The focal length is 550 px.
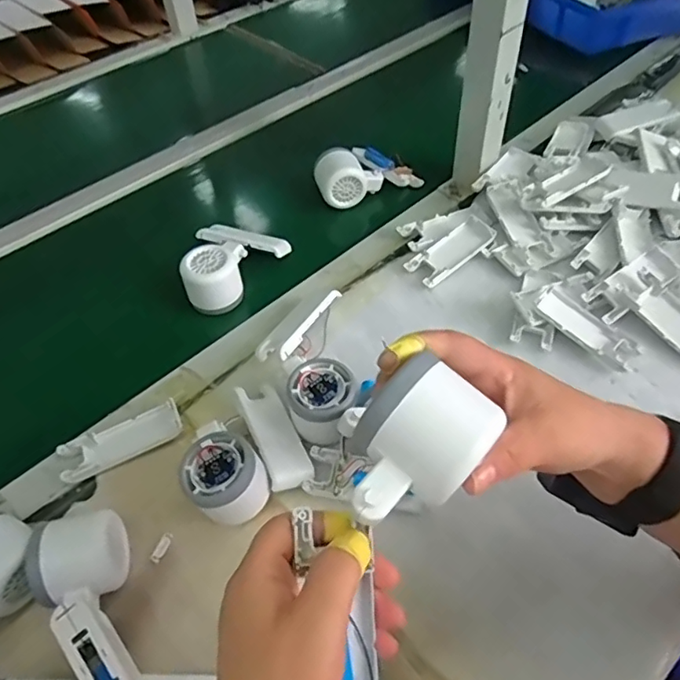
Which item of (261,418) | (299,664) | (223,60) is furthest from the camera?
(223,60)

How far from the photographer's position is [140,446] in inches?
18.83

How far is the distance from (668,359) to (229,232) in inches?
18.35

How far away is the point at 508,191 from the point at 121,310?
1.539 ft

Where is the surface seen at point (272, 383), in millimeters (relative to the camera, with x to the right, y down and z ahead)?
(-62, 40, 507)

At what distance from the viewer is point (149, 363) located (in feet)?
2.180

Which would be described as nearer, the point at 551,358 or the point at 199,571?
the point at 199,571

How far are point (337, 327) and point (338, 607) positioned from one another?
352 mm

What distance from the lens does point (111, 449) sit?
0.475 metres

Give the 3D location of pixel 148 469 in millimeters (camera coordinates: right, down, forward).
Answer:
(-163, 110, 471)

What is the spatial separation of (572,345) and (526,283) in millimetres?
92

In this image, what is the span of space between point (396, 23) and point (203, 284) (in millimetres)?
1058

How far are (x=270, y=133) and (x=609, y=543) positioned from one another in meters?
0.696

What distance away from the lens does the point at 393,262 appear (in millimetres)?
606

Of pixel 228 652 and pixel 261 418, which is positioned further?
pixel 261 418

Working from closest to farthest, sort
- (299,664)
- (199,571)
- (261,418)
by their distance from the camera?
(299,664), (199,571), (261,418)

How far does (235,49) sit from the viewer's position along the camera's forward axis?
0.992m

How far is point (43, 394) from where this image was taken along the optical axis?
611 mm

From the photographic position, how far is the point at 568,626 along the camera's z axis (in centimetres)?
39.1

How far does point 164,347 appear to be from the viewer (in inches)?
26.37

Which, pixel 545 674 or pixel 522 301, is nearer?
pixel 545 674

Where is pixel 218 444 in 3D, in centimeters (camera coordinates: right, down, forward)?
(-9.5, 8.2, 43.2)

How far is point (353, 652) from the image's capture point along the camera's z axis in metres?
0.269
